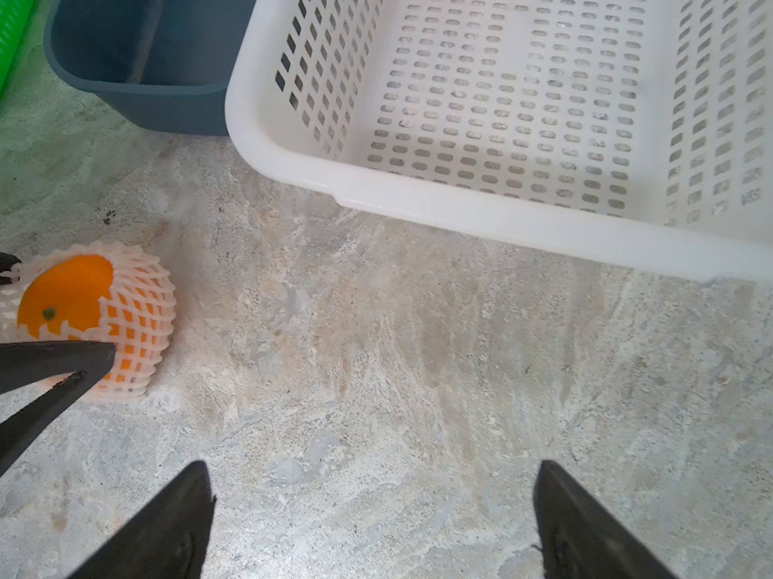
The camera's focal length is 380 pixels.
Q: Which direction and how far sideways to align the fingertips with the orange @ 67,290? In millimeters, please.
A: Left by 176 mm.
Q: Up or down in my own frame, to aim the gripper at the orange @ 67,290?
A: Down.
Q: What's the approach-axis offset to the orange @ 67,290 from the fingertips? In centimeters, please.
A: About 12.7 cm.
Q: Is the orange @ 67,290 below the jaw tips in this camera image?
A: No.
